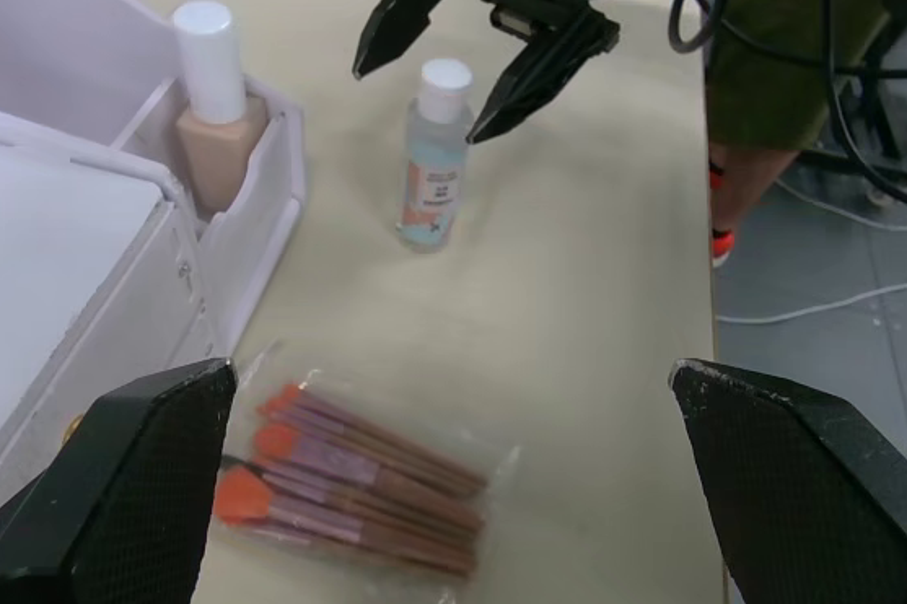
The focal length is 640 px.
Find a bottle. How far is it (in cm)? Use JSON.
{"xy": [223, 121], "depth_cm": 28.3}
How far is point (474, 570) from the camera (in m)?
0.25
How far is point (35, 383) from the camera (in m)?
0.16
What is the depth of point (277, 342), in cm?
31.4
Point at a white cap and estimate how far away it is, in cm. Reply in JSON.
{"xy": [205, 30], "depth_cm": 25.5}
